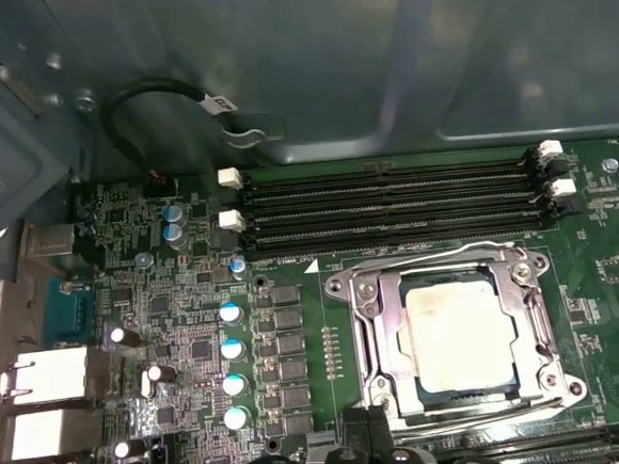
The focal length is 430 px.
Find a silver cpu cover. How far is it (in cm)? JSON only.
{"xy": [456, 351], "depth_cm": 17.1}
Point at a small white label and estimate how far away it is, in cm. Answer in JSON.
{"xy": [217, 106], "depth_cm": 16.3}
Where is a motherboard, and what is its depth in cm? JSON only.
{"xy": [254, 330], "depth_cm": 17.7}
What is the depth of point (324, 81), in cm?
16.1
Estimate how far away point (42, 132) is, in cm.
13.0
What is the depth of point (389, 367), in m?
0.169
